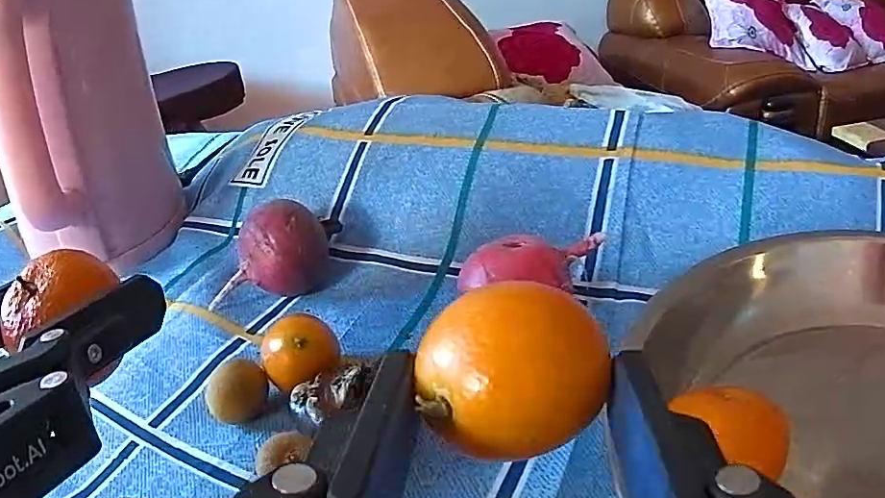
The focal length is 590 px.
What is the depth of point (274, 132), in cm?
40.1
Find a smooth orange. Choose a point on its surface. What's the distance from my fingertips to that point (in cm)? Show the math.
Where the fingertips would meet: pixel (515, 376), depth ~ 12.9 cm
Smooth orange: pixel (511, 369), depth ~ 10.0 cm
Ahead = object depth - fingertip depth = 10.0 - 12.9 = -2.9 cm
Right of the fingertips ~ -0.1 cm
Down from the fingertips ~ -1.0 cm
Total distance = sqrt(ahead**2 + right**2 + down**2) = sqrt((-2.9)**2 + (-0.1)**2 + (-1.0)**2) = 3.1 cm
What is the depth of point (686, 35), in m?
2.290
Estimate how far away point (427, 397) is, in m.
0.102
